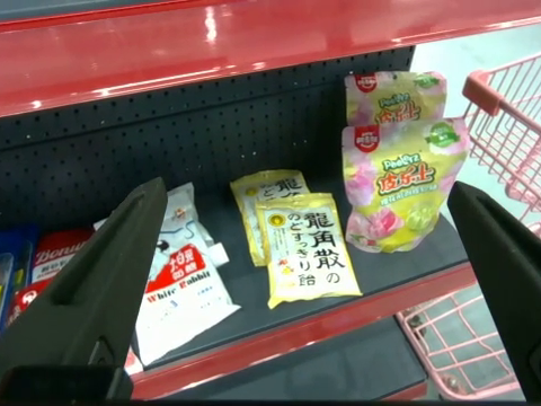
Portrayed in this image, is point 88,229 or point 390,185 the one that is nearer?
point 390,185

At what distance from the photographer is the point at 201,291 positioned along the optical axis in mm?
502

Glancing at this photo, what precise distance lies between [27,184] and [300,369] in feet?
2.12

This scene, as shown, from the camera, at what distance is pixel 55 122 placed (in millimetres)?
520

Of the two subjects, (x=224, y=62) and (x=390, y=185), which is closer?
(x=224, y=62)

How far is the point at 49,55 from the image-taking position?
0.18 m

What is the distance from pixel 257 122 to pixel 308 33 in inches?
16.17

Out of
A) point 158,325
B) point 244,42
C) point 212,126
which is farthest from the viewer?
point 212,126

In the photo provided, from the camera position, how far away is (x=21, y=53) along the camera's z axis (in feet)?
0.58

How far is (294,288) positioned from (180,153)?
0.927ft

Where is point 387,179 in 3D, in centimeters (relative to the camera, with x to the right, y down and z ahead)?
(15.9, -3.1, 50.0)

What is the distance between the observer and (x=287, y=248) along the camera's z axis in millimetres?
549

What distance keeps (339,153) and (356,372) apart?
1.622ft

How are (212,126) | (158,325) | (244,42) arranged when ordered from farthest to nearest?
(212,126) > (158,325) > (244,42)

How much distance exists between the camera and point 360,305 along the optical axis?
526mm

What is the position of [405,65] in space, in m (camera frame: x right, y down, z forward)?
(0.230, -0.233, 0.629)

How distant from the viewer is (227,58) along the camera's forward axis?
0.20 meters

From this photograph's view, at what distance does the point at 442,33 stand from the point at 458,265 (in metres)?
0.43

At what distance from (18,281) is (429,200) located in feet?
1.97

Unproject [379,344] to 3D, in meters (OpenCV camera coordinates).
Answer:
(0.257, 0.335, 0.861)

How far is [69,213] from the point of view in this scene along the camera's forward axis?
612 mm

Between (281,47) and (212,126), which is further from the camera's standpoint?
(212,126)

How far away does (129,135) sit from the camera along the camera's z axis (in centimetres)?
56.3
